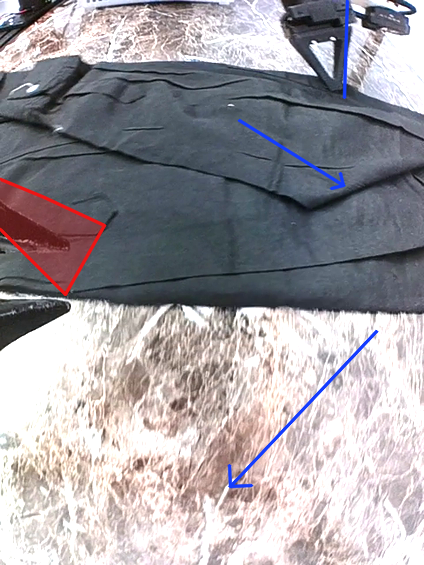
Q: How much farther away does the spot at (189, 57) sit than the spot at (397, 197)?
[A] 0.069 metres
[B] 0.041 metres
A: A
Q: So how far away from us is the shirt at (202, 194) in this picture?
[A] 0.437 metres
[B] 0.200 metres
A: B
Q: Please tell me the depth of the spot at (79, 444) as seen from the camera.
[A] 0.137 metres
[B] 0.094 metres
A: A
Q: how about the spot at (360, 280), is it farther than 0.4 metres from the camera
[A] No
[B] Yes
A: A
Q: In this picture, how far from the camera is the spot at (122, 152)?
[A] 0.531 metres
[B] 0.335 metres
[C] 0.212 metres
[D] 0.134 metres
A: C
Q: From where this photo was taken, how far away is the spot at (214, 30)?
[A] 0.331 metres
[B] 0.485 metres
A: A
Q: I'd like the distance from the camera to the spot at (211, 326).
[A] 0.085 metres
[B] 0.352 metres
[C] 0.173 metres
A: C
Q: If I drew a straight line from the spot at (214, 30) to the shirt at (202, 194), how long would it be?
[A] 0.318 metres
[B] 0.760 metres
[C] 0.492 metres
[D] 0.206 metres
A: A
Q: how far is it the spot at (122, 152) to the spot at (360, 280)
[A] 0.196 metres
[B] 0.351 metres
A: A
